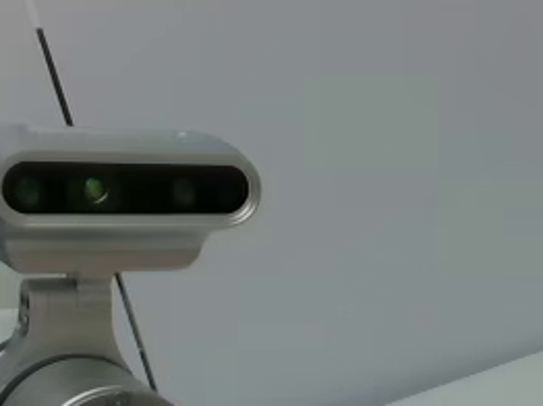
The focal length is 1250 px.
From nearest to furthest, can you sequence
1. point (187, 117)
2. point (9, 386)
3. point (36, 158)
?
1. point (36, 158)
2. point (9, 386)
3. point (187, 117)

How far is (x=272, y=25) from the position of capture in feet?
2.76

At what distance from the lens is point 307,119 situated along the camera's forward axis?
85.3 cm

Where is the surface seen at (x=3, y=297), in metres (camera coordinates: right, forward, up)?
(-0.110, 0.518, -0.039)

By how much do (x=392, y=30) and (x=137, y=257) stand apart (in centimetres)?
50.0

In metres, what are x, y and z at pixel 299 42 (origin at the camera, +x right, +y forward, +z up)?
(0.019, 0.845, 0.106)

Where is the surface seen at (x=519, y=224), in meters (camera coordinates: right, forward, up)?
(0.176, 0.886, -0.015)

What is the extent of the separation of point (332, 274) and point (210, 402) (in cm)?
12.4

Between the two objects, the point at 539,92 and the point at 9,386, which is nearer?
the point at 9,386

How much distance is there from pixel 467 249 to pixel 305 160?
0.13 m

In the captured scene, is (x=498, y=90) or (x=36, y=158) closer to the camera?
(x=36, y=158)

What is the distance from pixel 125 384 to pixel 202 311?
0.47 metres

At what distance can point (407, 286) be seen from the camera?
34.62 inches

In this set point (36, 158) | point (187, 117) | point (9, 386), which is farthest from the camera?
point (187, 117)

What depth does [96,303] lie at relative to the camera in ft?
1.37

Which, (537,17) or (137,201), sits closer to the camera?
(137,201)

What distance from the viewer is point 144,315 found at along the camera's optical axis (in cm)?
85.6

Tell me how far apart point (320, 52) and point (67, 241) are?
49.7cm

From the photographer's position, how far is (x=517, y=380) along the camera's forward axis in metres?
0.85

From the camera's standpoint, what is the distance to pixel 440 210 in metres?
0.88

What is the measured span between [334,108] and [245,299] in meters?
0.14

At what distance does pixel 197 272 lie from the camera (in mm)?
855

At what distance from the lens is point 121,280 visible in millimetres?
850
